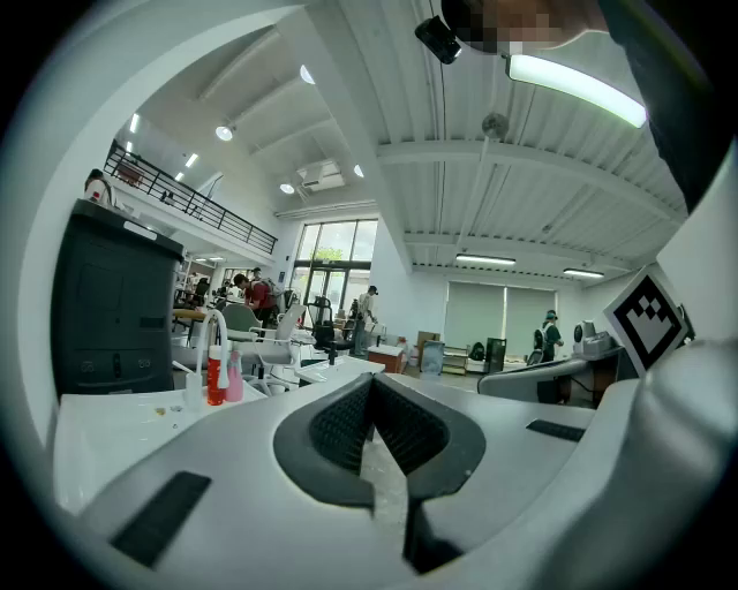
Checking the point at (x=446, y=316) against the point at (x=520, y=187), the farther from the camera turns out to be the point at (x=446, y=316).
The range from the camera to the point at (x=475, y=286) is 4.61 meters.
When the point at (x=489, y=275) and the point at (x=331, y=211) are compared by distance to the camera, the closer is the point at (x=489, y=275).
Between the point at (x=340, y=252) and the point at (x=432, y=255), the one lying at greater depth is the point at (x=340, y=252).
